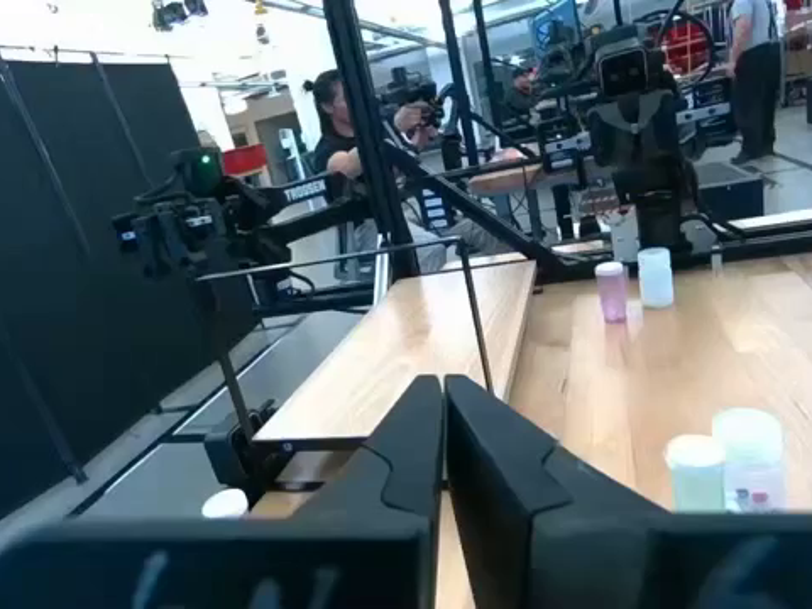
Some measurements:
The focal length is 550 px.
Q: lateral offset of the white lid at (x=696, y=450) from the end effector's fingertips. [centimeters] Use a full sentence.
Relative to the jaws, the side-to-side position of the white lid at (x=696, y=450) is 14.0 cm right.
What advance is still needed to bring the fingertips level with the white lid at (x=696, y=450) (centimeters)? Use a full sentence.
The remaining forward travel before the fingers are even with the white lid at (x=696, y=450) is 13.8 cm.
